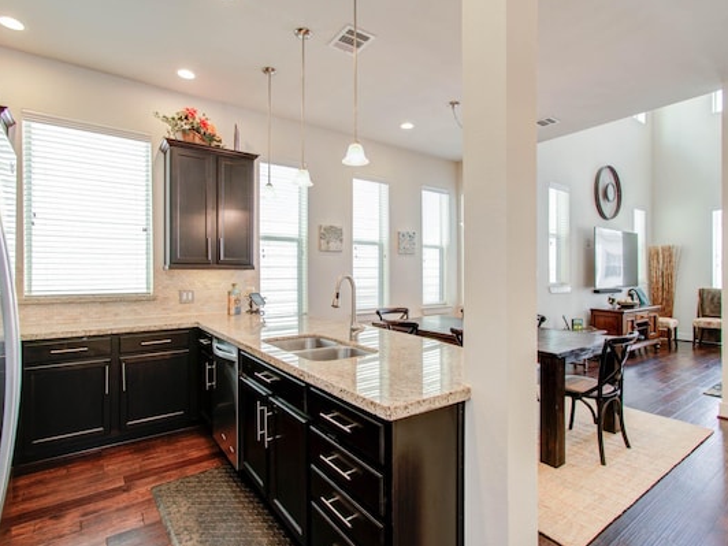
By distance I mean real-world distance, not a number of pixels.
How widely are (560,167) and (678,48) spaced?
3.53 m

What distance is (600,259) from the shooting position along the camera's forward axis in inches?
267

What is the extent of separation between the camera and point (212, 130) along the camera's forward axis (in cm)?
363

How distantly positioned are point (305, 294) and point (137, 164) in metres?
2.13

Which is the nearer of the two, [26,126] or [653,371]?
[26,126]

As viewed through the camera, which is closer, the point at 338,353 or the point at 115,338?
the point at 338,353

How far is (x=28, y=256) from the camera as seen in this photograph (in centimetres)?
309

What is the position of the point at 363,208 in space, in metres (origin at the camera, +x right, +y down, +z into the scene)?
(-0.01, -0.85, 5.07)

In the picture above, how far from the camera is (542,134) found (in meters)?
4.94

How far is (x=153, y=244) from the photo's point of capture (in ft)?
11.9

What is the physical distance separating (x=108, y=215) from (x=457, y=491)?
3551 millimetres

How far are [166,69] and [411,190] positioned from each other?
10.9ft

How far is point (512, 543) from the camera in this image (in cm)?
133

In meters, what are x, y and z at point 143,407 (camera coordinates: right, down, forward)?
(-1.78, 1.08, 3.11)

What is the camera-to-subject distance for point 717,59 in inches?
124

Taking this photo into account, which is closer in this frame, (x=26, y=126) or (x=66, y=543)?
(x=66, y=543)

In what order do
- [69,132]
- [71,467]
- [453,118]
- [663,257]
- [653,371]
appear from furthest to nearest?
[663,257]
[653,371]
[453,118]
[69,132]
[71,467]

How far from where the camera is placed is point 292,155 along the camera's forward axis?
442cm

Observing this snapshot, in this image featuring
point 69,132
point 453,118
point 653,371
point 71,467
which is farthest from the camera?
point 653,371

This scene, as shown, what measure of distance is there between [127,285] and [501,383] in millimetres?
3436

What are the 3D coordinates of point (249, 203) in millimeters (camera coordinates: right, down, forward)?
(-1137, -695, 3821)

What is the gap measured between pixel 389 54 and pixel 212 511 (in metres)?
3.42

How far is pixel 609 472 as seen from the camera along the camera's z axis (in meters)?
2.63
